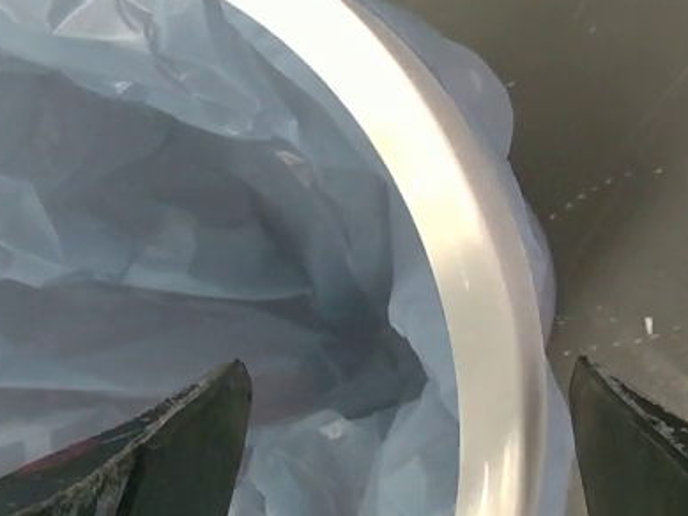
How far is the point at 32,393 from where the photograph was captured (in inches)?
11.26

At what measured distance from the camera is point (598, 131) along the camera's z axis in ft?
1.245

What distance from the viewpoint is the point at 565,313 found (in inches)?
15.50

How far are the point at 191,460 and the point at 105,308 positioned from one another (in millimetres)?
207

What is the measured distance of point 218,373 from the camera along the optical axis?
13.7cm

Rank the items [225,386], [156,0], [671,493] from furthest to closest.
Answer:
[156,0]
[225,386]
[671,493]

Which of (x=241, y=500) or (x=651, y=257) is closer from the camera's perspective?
(x=241, y=500)

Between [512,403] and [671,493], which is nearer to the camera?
[671,493]

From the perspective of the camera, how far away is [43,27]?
0.205 meters

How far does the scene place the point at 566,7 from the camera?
383 mm

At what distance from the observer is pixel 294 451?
26.7 cm

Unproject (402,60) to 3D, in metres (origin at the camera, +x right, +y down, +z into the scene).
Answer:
(0.013, -0.043, 0.151)

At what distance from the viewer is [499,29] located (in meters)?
0.399

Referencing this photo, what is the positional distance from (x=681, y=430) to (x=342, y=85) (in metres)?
0.096

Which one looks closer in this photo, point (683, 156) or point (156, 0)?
point (156, 0)

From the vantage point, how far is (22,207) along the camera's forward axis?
0.262m

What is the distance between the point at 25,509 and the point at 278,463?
193mm

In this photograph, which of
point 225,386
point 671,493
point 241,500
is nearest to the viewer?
point 671,493

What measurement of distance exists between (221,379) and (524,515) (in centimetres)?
7.0

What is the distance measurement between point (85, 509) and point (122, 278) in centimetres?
24.0

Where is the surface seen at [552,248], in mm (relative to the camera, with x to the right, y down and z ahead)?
(122, -6, 394)

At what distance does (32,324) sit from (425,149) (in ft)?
0.658

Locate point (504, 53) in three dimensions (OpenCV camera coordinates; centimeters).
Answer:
(9.4, -11.9, 39.9)
